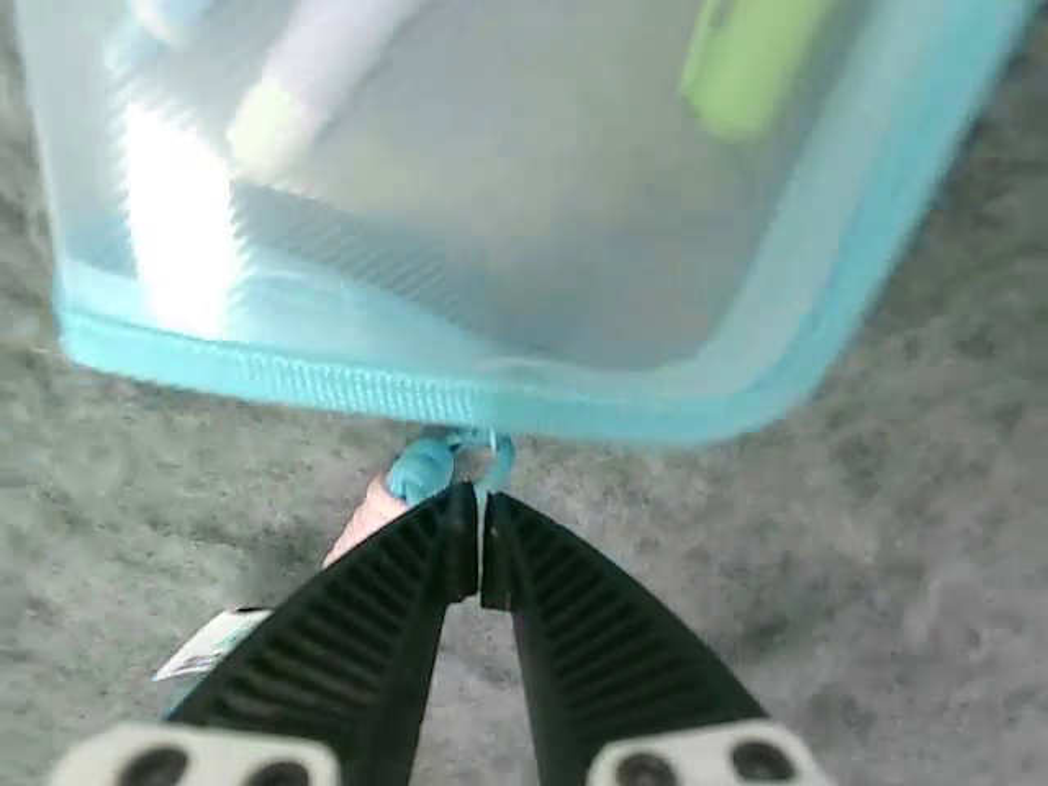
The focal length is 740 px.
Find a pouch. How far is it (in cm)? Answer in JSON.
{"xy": [541, 279], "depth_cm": 13.8}
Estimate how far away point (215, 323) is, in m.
0.145
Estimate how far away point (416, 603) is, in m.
0.104
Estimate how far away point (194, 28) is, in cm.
11.8
